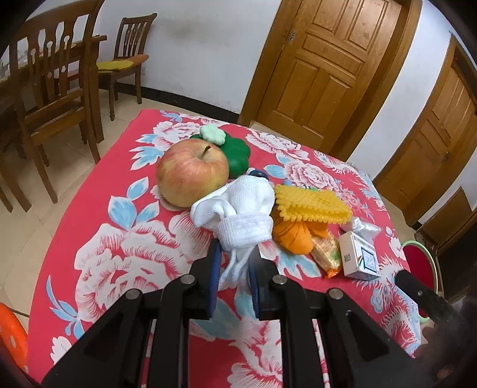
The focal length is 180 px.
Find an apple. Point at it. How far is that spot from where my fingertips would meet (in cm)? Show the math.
Where the fingertips would meet: pixel (236, 245), depth ≈ 13.1 cm
Apple: pixel (193, 169), depth ≈ 15.4 cm
Forward = object depth − fingertip depth = 15.4 − 13.1 = 2.3 cm
Right of the fingertips ≈ -3.7 cm
Down from the fingertips ≈ -5.9 cm
Distance = √(forward² + right² + down²) = √(2.3² + (-3.7)² + (-5.9)²) = 7.3 cm
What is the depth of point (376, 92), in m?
0.898
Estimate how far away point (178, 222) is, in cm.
18.3
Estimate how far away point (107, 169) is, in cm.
19.9
